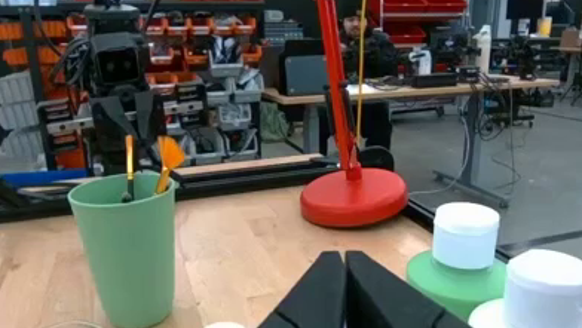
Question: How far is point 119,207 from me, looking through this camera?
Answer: Point 119,207 sits about 37.0 centimetres away.

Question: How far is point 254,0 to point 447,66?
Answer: 146.8 centimetres or so.

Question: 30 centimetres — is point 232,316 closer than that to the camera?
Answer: No.

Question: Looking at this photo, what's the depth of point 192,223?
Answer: Looks like 63.8 centimetres.

